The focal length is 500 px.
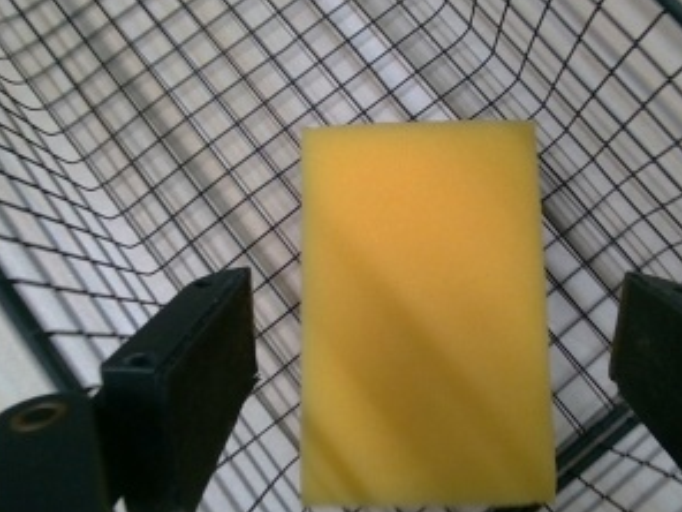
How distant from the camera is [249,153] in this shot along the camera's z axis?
0.185 m

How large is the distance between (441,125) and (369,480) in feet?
0.329

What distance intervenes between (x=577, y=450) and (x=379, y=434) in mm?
73

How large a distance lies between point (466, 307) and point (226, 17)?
14.6 cm

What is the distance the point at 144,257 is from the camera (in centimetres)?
18.5

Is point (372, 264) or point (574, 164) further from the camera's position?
point (574, 164)

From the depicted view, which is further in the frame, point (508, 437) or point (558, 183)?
point (558, 183)

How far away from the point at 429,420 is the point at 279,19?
15.6 cm

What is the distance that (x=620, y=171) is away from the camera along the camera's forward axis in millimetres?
171

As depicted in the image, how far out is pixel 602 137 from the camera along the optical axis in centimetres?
17.3

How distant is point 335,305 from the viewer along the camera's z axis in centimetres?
14.0

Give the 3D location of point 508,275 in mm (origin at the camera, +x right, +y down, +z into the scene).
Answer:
(46, 5, 135)

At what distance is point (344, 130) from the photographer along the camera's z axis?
0.147 meters

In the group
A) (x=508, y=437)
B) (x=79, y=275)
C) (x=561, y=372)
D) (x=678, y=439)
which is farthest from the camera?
(x=79, y=275)

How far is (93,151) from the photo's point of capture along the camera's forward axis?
193 millimetres

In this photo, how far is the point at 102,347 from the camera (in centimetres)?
18.0

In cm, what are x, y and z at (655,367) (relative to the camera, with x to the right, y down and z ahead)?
(5.3, 1.9, 7.9)
